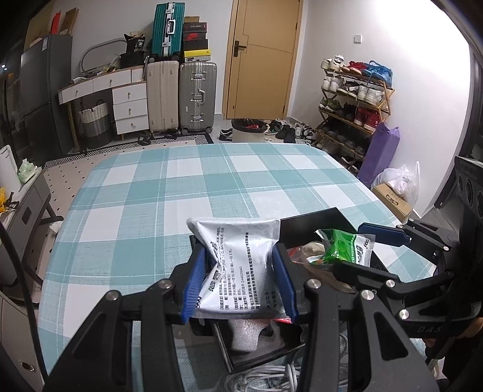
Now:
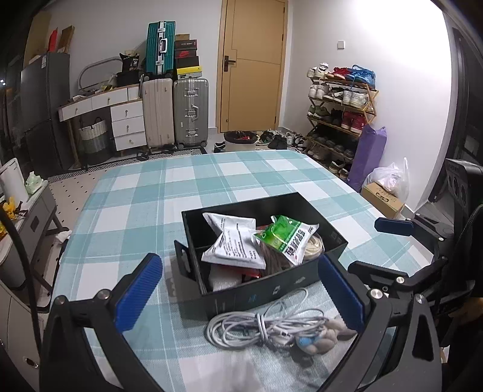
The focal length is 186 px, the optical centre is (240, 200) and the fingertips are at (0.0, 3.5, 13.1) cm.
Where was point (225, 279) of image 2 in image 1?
[243, 323]
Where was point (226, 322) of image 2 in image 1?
[249, 376]
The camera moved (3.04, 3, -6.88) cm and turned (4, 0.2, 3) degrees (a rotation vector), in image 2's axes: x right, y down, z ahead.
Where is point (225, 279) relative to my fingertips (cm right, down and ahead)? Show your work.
Same point in image 1: (243, 323)
Lens distortion: too large to triangulate
Depth ≈ 20.0 cm
Right of the camera ≈ -1.8 cm
Down from the camera ≈ 9.1 cm
Offset = (right, down, depth) − fingertips = (-1.8, 9.1, 20.0) − (0.0, 3.5, 13.1) = (-1.8, 5.6, 6.9) cm
Between the fingers? no
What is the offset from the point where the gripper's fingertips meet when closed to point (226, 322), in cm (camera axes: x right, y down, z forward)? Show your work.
Same point in image 1: (249, 376)
Lens distortion: too large to triangulate
Depth ≈ 16.6 cm
Right of the camera ≈ -1.4 cm
Down from the camera ≈ 12.9 cm
Offset = (right, down, depth) − fingertips = (-1.4, 12.9, 16.6) − (0.0, 3.5, 13.1) = (-1.4, 9.4, 3.5) cm
Between the fingers? no
